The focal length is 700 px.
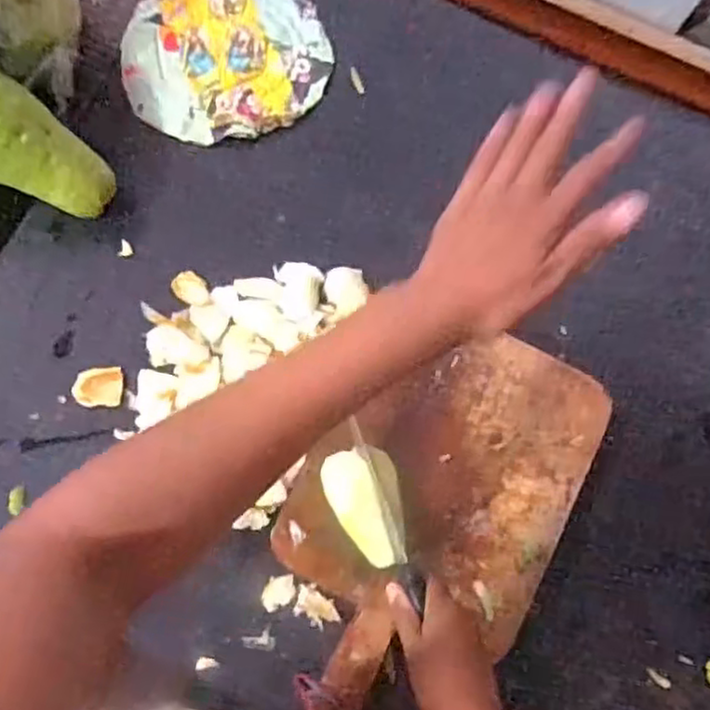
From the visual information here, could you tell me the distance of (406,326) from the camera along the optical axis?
0.374 meters

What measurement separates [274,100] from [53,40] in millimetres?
223

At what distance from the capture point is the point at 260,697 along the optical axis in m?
0.563

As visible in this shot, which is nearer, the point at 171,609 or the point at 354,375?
the point at 354,375

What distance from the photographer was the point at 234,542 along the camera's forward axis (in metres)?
0.616

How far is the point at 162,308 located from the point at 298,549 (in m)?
0.267

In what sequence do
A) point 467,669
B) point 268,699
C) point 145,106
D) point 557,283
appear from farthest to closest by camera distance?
point 145,106 > point 268,699 > point 467,669 > point 557,283

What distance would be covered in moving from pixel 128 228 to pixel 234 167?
0.415ft

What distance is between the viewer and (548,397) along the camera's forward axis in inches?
26.85

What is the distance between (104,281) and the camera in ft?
2.219

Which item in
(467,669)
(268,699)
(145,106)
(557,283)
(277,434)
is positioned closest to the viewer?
(277,434)

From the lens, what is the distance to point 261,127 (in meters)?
0.754

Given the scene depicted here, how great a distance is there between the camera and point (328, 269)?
0.718 m

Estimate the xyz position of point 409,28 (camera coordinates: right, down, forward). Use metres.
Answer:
(0.053, -0.347, 0.821)

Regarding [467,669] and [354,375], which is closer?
[354,375]

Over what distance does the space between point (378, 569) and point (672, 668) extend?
0.315 meters

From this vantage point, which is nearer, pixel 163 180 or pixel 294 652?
pixel 294 652

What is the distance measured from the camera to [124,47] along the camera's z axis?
77.0 cm

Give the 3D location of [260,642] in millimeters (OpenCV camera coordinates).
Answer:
(-85, 256, 585)

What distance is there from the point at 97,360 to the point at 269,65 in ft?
1.200

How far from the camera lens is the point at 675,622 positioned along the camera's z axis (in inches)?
26.83

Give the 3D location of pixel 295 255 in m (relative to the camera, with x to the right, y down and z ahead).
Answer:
(-0.064, -0.098, 0.726)

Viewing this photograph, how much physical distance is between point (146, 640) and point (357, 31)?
0.665 metres
